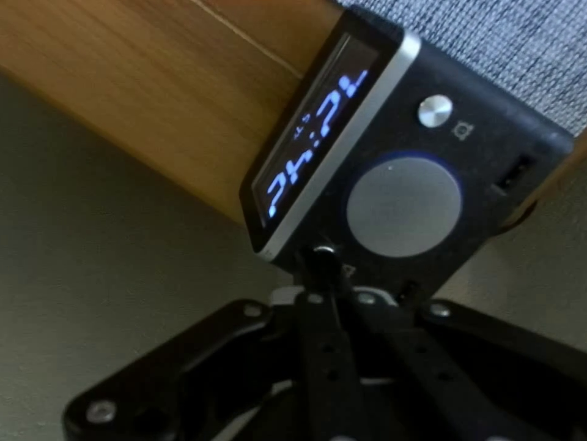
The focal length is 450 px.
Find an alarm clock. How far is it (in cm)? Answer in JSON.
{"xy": [405, 157], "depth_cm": 15.3}
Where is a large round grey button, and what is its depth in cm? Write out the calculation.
Position in the image: (405, 196)
Edge pixels: (350, 228), (457, 185)
Size in the image = √((457 − 350)² + (228 − 185)²) = 115 px
Physical size ≈ 3.9 cm
Distance from the camera = focal length × physical size ÷ size in the image = 450 × 3.9 ÷ 115 = 15.3 cm
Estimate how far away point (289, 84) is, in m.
0.212
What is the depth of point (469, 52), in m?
0.197
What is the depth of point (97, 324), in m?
0.443
